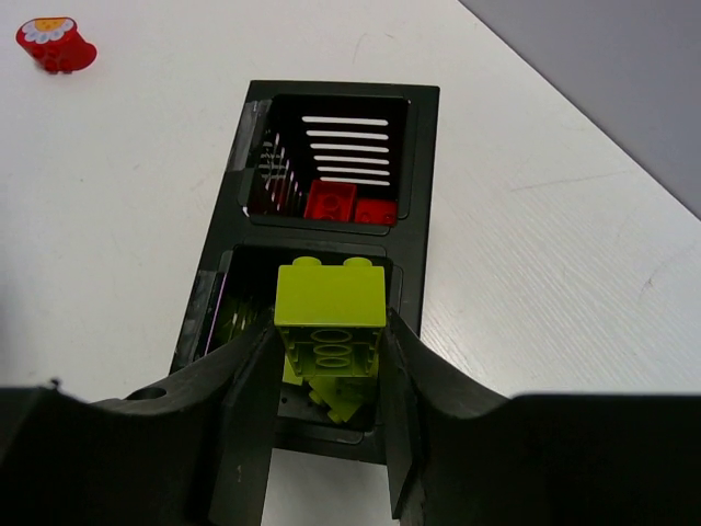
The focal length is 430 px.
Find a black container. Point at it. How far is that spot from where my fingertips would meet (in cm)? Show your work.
Where the fingertips would meet: at (332, 317), depth: about 14.9 cm
Black container: at (305, 132), depth: about 26.3 cm
Ahead = object depth - fingertip depth = 26.3 - 14.9 = 11.4 cm
Right of the fingertips: about -2.2 cm
Down from the fingertips: about -10.1 cm
Straight-line distance = sqrt(ahead^2 + right^2 + down^2) = sqrt(11.4^2 + (-2.2)^2 + (-10.1)^2) = 15.4 cm
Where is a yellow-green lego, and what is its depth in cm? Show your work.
Position in the image: (330, 306)
Opposite edges: (275, 317), (386, 317)
Size in pixels = 386 - 275 = 111 px
Actual size: about 3.1 cm
Distance from the camera = focal length * actual size / size in pixels = 430 * 3.1 / 111 = 12.0 cm
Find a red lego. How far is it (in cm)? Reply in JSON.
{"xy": [52, 41], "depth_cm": 41.4}
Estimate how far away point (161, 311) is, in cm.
33.6
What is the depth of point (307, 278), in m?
0.126
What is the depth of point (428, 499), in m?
0.067
